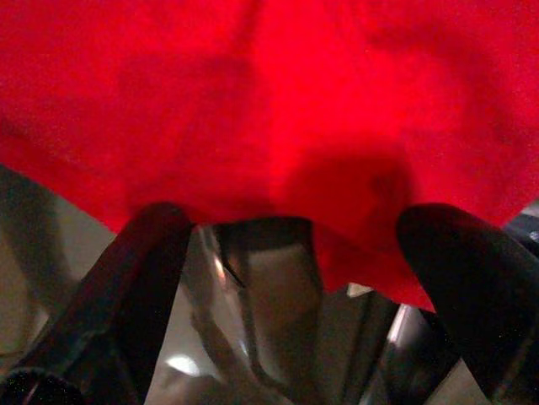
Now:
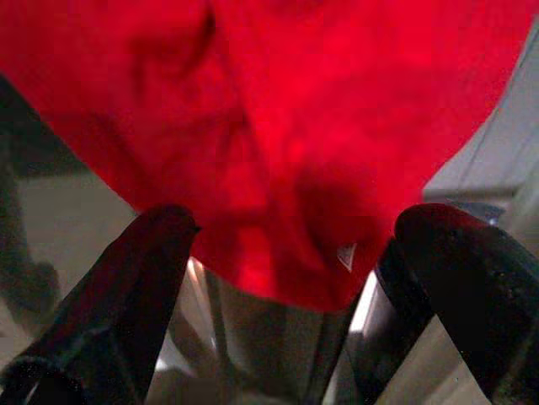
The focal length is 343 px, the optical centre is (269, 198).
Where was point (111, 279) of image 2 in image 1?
on the gripper
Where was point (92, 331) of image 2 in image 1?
on the gripper
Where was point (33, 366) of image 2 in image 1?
on the gripper
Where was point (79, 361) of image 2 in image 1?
on the gripper
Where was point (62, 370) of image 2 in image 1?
on the gripper
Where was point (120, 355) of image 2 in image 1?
on the gripper
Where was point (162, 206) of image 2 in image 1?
on the gripper
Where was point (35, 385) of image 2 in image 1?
on the gripper
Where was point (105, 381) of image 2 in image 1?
on the gripper
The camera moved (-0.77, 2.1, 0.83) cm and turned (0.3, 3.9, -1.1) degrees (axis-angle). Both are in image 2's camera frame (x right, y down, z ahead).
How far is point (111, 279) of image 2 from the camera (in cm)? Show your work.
Match in image 1: it moves with the camera, so can't triangulate
Depth: about 6.2 cm
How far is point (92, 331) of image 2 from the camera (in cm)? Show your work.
Match in image 1: it moves with the camera, so can't triangulate
Depth: about 5.5 cm
